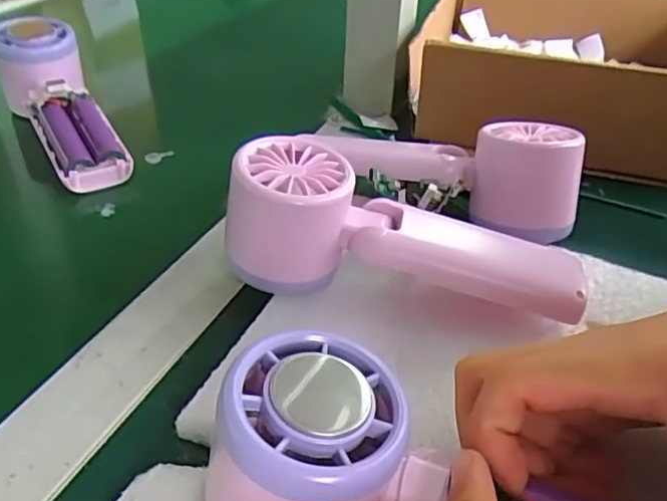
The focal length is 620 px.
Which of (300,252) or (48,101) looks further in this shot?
(48,101)

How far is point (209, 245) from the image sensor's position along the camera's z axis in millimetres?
329

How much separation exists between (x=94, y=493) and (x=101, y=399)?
0.138ft

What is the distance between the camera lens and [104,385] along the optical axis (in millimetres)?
260

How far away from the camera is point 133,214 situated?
0.402m

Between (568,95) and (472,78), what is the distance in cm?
6.0

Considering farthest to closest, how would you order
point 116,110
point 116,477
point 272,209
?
point 116,110, point 272,209, point 116,477

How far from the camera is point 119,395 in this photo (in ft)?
0.843

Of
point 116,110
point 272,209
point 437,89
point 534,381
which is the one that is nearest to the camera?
point 534,381

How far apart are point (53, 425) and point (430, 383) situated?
0.151 m

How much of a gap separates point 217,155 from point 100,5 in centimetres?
32.6

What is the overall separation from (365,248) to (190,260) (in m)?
0.099

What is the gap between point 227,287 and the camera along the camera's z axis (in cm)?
31.5

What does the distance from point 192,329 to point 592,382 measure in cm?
17.7

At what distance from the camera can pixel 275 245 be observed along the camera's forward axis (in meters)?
0.267

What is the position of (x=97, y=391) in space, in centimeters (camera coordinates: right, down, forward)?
(-9.7, 5.8, 25.7)

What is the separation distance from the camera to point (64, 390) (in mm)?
257

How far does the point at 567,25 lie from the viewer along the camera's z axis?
544mm

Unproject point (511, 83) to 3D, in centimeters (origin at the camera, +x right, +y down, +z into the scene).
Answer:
(11.2, -10.5, 38.9)

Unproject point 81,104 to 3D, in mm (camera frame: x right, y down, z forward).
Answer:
(-168, -97, 417)

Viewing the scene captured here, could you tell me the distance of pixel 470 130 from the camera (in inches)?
16.51

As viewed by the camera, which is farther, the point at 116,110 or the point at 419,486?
the point at 116,110

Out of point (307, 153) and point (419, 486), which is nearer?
point (419, 486)
